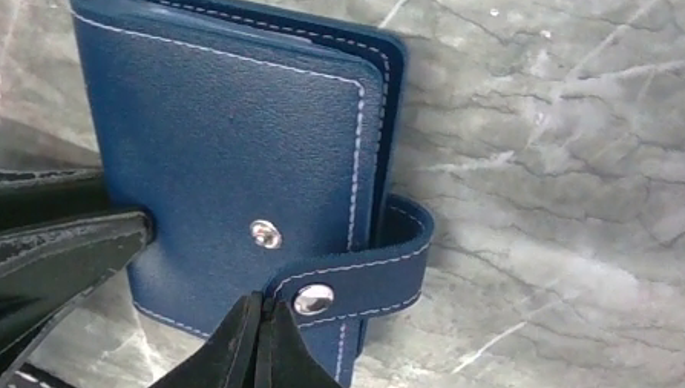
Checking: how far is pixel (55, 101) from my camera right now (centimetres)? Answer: 18.5 centimetres from the camera.
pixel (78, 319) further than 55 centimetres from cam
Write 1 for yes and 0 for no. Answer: 0
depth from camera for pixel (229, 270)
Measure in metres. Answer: Roughly 0.176 metres from the viewpoint.
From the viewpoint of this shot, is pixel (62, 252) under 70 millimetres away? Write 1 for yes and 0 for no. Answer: 0
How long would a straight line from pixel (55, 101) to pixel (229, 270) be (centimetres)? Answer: The distance is about 7.0 centimetres.
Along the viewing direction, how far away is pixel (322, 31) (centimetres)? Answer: I'd say 13.8 centimetres.
